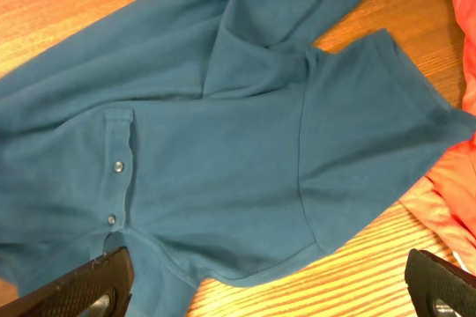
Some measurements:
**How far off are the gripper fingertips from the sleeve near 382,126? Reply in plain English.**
Distance from the claw tips to the sleeve near 382,126 is estimated at 25.4 cm.

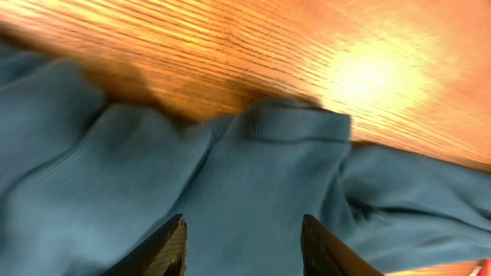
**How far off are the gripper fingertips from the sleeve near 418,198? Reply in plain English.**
Distance from the claw tips to the sleeve near 418,198 is estimated at 23.6 cm.

